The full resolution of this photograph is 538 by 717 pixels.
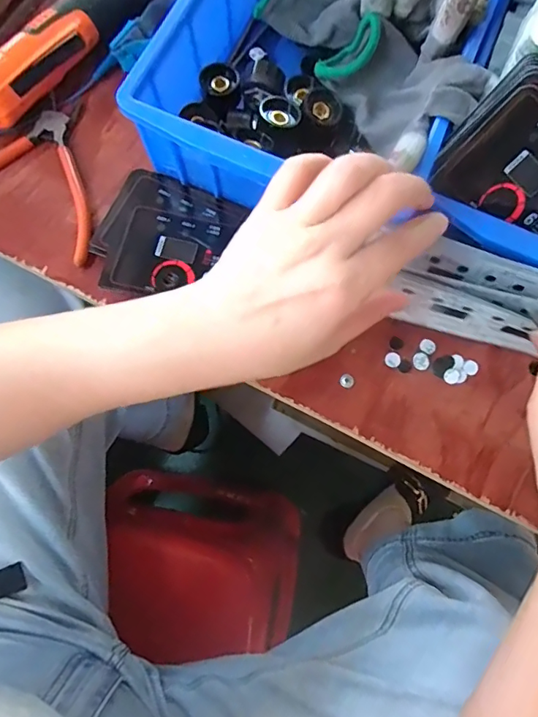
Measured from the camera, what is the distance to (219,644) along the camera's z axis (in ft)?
1.661

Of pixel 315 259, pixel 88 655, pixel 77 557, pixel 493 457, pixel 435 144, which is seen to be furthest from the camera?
pixel 77 557

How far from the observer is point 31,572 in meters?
0.422

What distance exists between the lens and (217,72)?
1.244 feet

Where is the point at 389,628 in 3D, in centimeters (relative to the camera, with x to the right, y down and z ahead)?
(9.6, 21.1, 38.3)

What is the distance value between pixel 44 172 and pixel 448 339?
13.61 inches

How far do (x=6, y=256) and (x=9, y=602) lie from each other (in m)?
0.274

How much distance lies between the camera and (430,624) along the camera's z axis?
1.176 feet

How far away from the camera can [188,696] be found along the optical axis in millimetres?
407

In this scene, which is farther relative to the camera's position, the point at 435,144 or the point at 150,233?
the point at 150,233

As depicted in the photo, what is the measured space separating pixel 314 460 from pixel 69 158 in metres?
0.878

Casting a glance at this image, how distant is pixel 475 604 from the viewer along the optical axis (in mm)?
340

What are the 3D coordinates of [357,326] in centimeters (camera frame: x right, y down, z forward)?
(4.8, -1.7, 26.2)

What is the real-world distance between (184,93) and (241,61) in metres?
0.073

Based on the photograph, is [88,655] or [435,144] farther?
[88,655]

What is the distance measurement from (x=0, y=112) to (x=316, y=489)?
92.7 cm

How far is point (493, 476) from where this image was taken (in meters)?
0.344

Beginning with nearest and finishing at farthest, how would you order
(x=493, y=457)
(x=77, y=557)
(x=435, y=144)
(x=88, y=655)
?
(x=435, y=144) → (x=493, y=457) → (x=88, y=655) → (x=77, y=557)

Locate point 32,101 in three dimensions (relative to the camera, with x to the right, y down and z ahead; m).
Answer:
(-0.185, -0.203, 0.398)

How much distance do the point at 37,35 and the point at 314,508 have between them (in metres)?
0.959

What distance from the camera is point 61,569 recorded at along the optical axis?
0.439 metres

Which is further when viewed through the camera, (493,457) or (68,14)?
(68,14)

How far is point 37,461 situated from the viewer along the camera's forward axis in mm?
423
